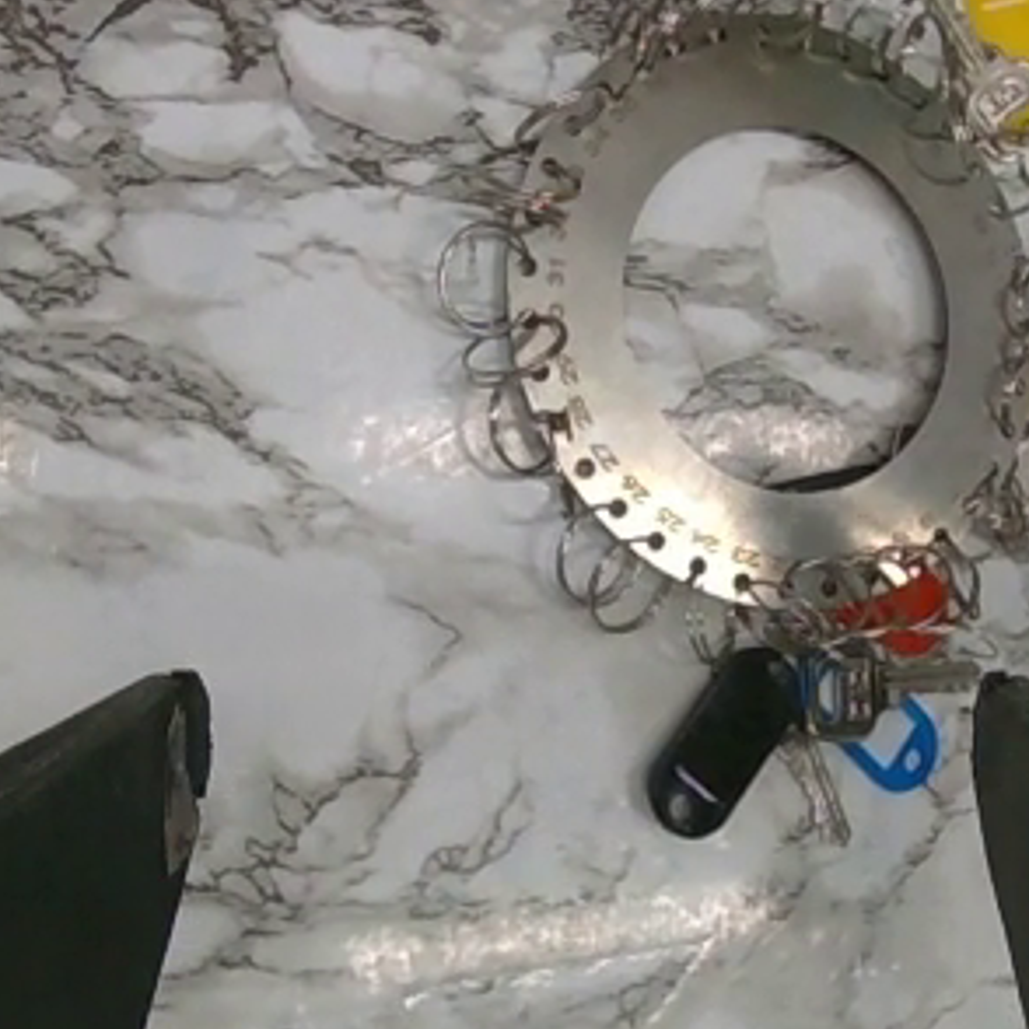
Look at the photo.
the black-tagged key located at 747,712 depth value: 31.4 centimeters.
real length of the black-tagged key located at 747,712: 4.8 centimeters.
